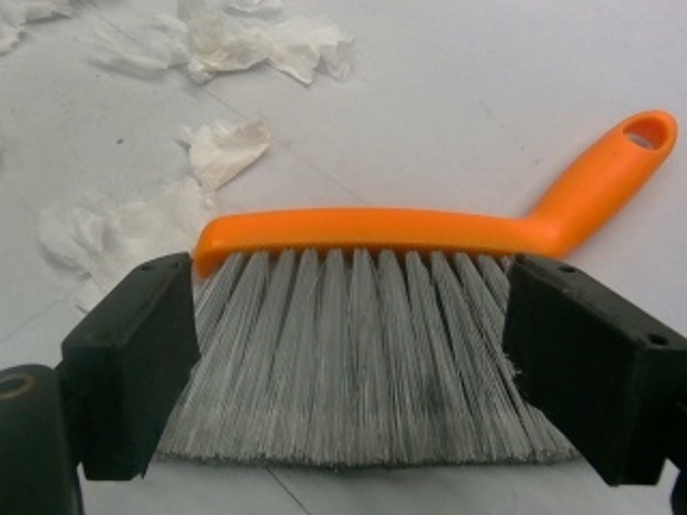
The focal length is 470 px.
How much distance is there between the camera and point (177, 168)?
182 millimetres

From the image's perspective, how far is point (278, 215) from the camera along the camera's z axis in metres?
0.155

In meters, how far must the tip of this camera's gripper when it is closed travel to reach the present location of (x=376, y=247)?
0.042

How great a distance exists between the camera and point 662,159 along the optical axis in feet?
0.635

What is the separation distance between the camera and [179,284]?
8.7cm

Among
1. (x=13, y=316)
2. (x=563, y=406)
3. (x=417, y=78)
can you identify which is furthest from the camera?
(x=417, y=78)

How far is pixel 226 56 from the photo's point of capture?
8.38 inches

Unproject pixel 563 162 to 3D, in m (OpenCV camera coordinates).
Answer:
(0.093, -0.041, 0.205)

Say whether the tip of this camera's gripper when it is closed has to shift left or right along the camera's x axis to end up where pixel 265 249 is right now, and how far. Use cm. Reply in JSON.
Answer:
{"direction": "left", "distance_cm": 2.6}

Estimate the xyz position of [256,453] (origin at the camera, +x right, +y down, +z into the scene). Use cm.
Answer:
(-2.2, 5.0, 11.7)

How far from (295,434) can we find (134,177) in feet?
0.390

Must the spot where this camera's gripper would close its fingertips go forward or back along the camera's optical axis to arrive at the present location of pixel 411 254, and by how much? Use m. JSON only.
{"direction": "forward", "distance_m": 0.041}

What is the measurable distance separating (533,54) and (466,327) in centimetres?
18.8

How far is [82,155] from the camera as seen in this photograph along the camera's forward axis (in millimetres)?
181

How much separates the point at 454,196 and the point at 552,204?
35 millimetres

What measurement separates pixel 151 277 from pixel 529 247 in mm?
123

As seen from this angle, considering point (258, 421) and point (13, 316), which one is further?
point (13, 316)

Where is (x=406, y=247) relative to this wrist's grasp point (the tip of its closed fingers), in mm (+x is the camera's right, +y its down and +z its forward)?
(20, -10, 40)

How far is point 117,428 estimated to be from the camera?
0.213 feet

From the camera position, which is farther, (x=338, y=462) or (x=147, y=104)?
(x=147, y=104)

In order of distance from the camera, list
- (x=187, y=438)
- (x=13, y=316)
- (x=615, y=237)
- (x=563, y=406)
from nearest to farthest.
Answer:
(x=563, y=406)
(x=187, y=438)
(x=13, y=316)
(x=615, y=237)

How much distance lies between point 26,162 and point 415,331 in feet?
0.541

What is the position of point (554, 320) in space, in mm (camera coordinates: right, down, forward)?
(37, 11, 84)

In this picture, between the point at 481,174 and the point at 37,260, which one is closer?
the point at 37,260

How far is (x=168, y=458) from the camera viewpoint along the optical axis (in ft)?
0.399

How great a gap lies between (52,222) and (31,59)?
107 mm

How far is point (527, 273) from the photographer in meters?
0.091
